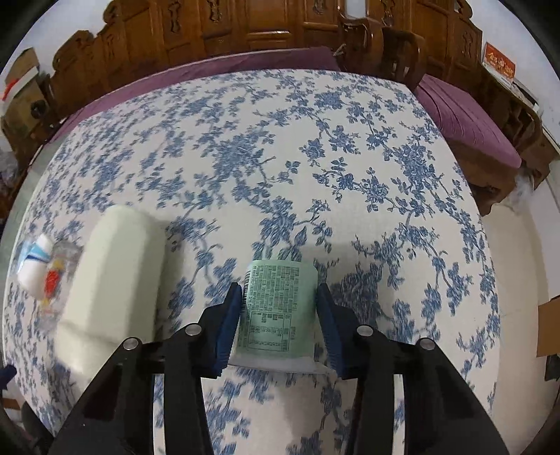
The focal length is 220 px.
does pixel (266, 223) sit further than 10 centimeters away from the lens
Answer in JSON.

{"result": true}

what's the real distance pixel (177, 353) to pixel (323, 158)
Give it in cm. Answer in JSON.

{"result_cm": 23.4}

Distance between pixel (266, 223) and pixel (301, 203) please
Give it in cm. Answer in JSON.

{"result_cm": 4.0}

Could you estimate how much farther pixel (323, 158) is from the camera than pixel (177, 353)? Give it in cm. Answer in JSON.

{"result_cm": 17.3}

